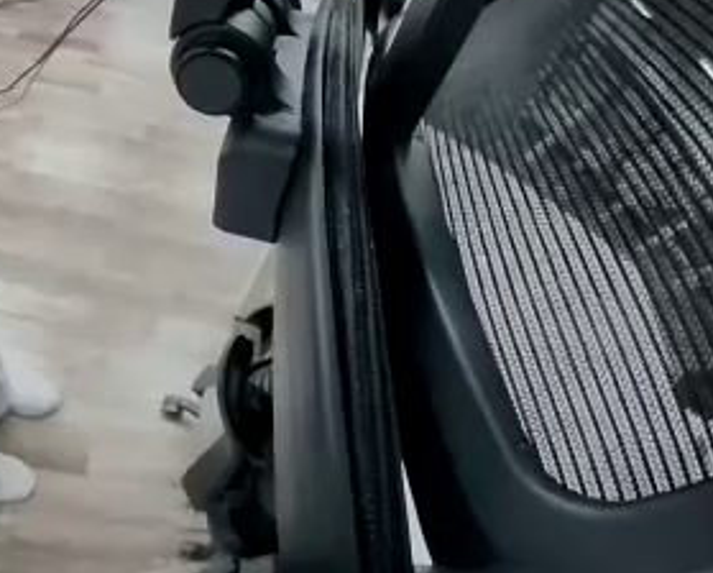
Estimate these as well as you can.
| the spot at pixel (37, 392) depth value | 0.753 m |
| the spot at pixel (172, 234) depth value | 1.180 m |
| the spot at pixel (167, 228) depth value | 1.181 m |
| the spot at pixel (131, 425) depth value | 0.842 m |
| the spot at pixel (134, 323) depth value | 0.979 m |
